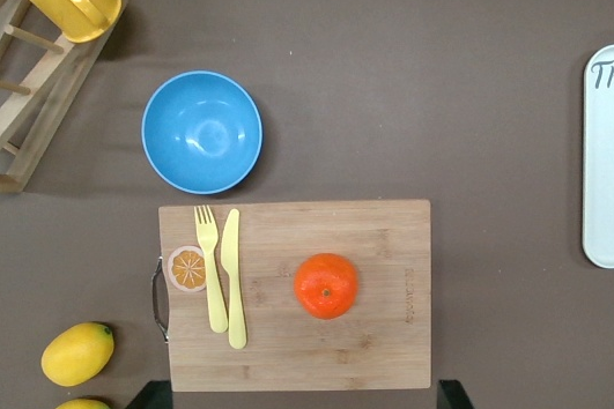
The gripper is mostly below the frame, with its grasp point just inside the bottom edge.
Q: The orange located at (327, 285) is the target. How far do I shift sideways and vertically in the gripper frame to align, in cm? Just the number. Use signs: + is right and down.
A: [0.3, 3.7]
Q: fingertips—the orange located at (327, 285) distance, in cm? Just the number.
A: 32.6
